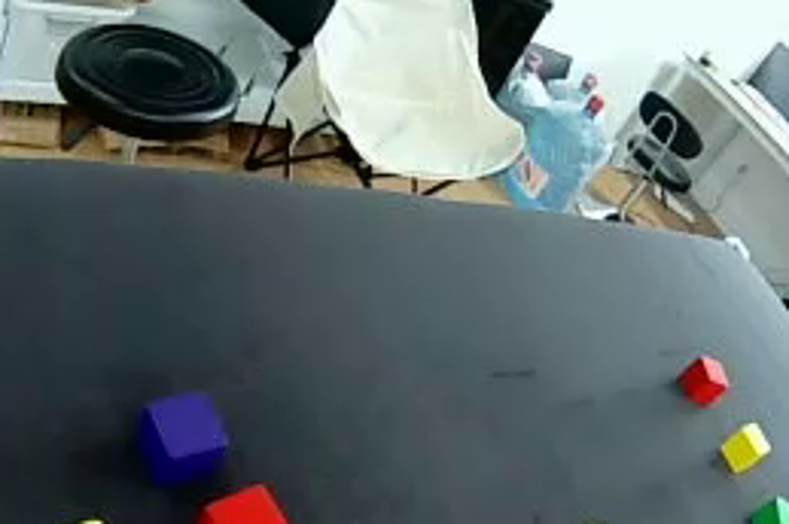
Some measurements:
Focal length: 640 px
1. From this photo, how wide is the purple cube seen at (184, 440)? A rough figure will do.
Roughly 4 centimeters.
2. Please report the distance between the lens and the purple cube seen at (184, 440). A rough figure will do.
Roughly 27 centimeters.
